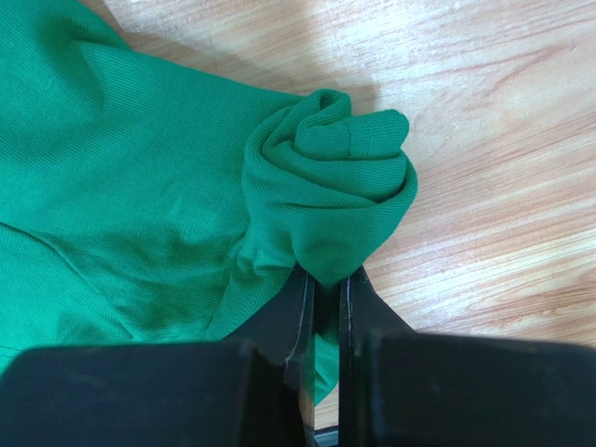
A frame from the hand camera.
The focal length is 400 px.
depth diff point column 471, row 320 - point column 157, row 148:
5.5 cm
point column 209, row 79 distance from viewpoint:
12.9 cm
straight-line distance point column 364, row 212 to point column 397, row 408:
9.8 cm
